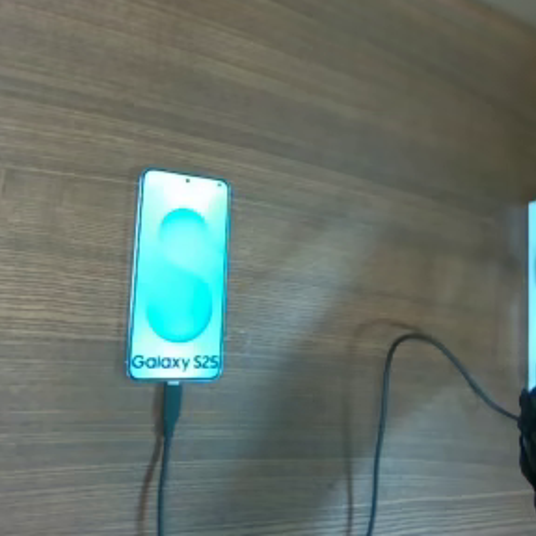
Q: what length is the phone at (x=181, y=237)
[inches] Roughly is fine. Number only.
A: 6
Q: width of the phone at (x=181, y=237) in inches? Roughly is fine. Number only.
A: 3
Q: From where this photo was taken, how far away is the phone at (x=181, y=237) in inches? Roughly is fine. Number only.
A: 17
